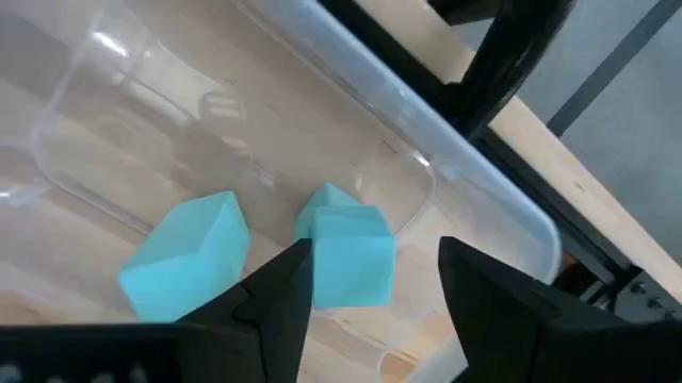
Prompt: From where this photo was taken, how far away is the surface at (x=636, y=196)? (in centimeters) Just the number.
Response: 122.3

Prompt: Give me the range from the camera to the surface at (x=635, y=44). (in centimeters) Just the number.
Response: 103.6

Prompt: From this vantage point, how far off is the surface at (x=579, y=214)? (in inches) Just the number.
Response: 7.6

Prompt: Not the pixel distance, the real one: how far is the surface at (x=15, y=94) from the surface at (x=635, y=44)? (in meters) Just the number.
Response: 1.408

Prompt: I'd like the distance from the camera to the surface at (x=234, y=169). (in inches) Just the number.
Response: 7.0

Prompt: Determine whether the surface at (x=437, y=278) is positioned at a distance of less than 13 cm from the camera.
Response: no

